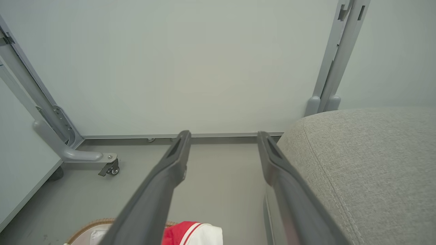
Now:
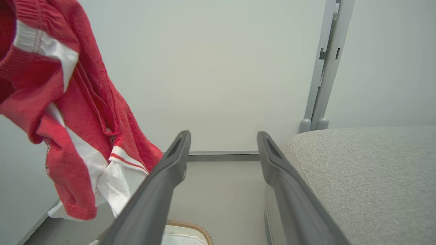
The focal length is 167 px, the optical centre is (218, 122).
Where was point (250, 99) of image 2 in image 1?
[250, 73]
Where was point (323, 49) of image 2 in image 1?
[344, 7]
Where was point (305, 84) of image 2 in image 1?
[317, 54]
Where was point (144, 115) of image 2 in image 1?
[125, 94]
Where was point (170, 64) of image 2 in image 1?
[150, 28]
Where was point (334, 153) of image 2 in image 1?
[367, 143]
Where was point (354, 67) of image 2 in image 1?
[379, 31]
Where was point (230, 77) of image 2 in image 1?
[226, 44]
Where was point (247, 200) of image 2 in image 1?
[245, 188]
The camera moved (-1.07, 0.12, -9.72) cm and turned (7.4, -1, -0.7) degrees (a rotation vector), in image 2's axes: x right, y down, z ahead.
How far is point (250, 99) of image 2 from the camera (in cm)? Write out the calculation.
In image 1: (250, 73)
Lens distortion: small
With the camera's turn undone = (250, 73) rotated by (-7.4, 1, 0.7) degrees = (253, 96)
Disparity in x = 253 − 250 = 3 px, too small to triangulate
Estimated depth ≈ 63.6 cm
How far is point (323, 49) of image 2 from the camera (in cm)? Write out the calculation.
In image 1: (344, 7)
Lens distortion: too large to triangulate
Estimated depth ≈ 54.2 cm
